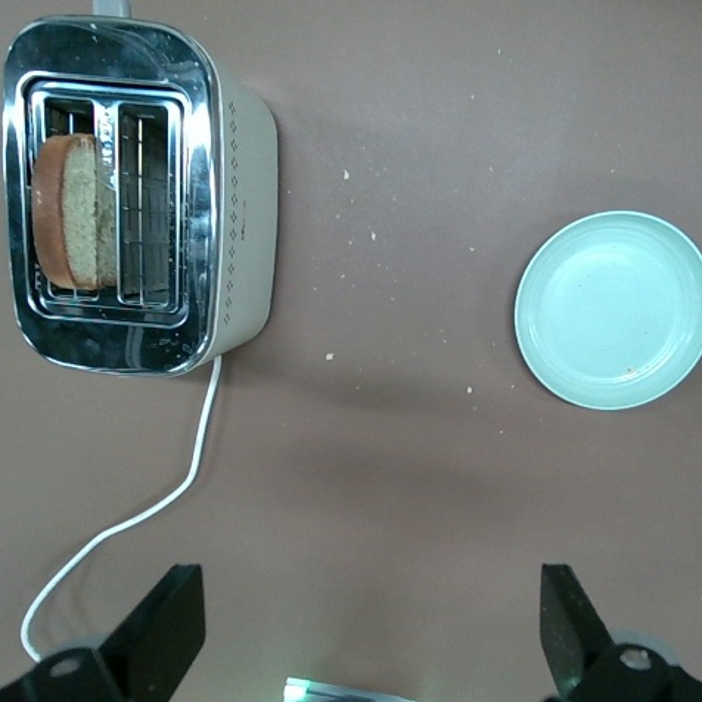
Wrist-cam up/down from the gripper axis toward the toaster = up
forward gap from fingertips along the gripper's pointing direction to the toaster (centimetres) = 24.5
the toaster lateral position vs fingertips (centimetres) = left by 14.5
